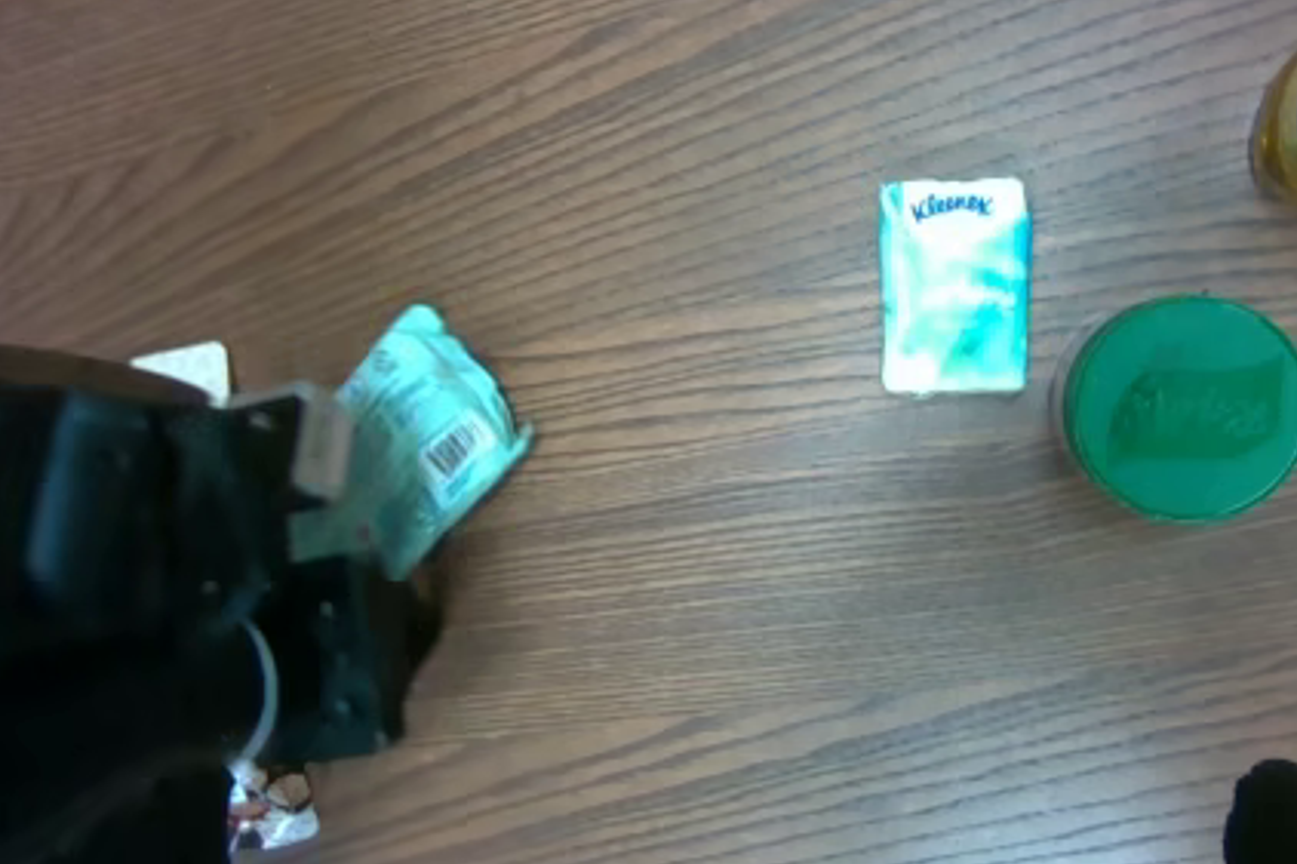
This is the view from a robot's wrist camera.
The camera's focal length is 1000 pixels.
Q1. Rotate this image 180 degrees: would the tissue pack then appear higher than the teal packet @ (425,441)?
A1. no

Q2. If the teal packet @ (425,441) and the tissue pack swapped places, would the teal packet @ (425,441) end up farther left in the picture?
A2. no

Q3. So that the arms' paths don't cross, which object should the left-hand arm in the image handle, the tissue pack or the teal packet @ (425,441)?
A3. the teal packet

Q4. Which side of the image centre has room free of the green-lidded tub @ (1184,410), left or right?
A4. left

